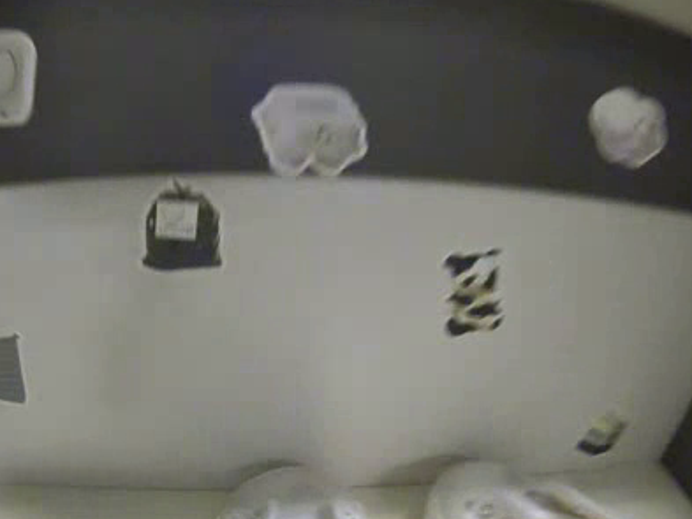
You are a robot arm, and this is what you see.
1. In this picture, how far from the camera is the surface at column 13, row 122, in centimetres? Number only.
21.2
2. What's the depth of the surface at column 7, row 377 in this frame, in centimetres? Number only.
25.1
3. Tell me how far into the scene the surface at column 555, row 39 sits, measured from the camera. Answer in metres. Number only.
0.245
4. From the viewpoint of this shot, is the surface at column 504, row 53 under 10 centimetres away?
no
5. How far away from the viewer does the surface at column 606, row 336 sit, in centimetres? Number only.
30.9
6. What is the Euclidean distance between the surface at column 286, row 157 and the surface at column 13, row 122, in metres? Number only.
0.122
